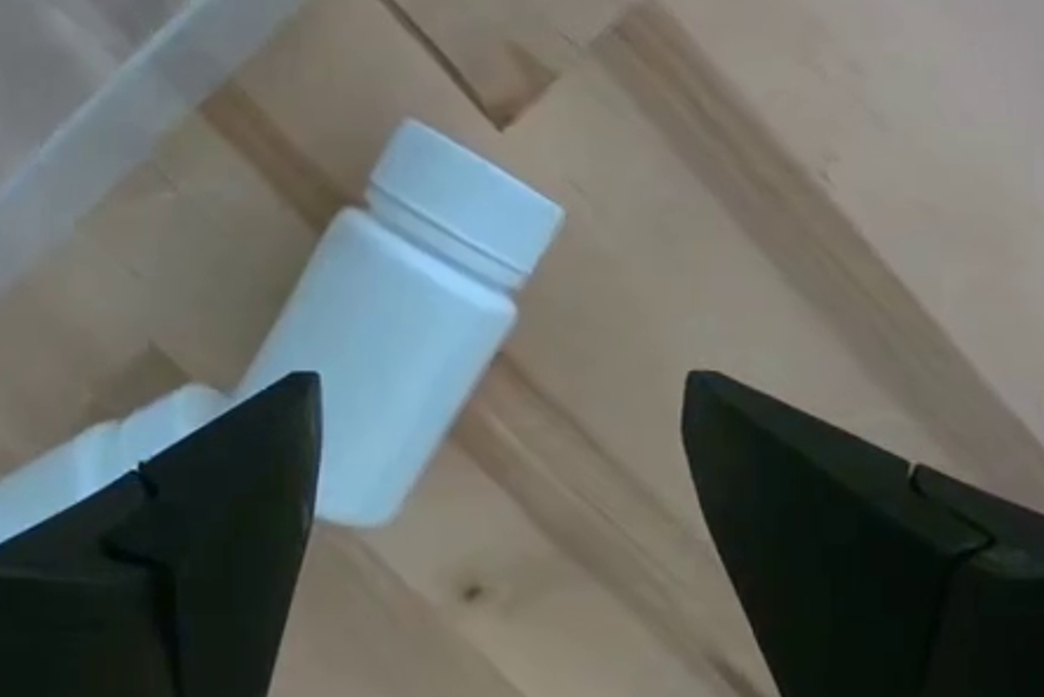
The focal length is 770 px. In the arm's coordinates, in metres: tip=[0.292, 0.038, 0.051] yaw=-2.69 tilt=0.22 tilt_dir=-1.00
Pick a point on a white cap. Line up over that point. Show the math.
White cap: pixel (435, 177)
Spot straight below the gripper: (509, 353)
Gap right in the picture ≈ -0.014 m
Gap up in the picture ≈ 0.033 m
Picture right, in the arm's axes = (cos(yaw), sin(yaw)) = (cos(-2.69), sin(-2.69)) = (-0.900, -0.436)
Picture up, in the arm's axes = (-sin(yaw), cos(yaw)) = (0.436, -0.900)
Move = gap right × picture right + gap up × picture up = -0.014 × (-0.900, -0.436) + 0.033 × (0.436, -0.900) = (0.027, -0.024) m
Goal = tip + move = (0.292, 0.038) + (0.027, -0.024) = (0.319, 0.014) m
Length of the move = √(0.027² + (-0.024)²) = 0.036 m
Lined up before moving (within 0.02 m)? 0.036 ≥ 0.02, so no
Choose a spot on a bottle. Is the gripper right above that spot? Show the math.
Bottle: pixel (397, 320)
Spot straight below the gripper: (509, 353)
Gap right in the picture ≈ -0.020 m
Gap up in the picture ≈ 0.009 m
Picture right, in the arm's axes = (cos(yaw), sin(yaw)) = (cos(-2.69), sin(-2.69)) = (-0.900, -0.436)
Picture up, in the arm's axes = (-sin(yaw), cos(yaw)) = (0.436, -0.900)
Move = gap right × picture right + gap up × picture up = -0.020 × (-0.900, -0.436) + 0.009 × (0.436, -0.900) = (0.022, 0.001) m
Goal = tip + move = (0.292, 0.038) + (0.022, 0.001) = (0.314, 0.039) m
Length of the move = √(0.022² + 0.001²) = 0.022 m
Lined up (within 0.02 m)? 0.022 ≥ 0.02, so no
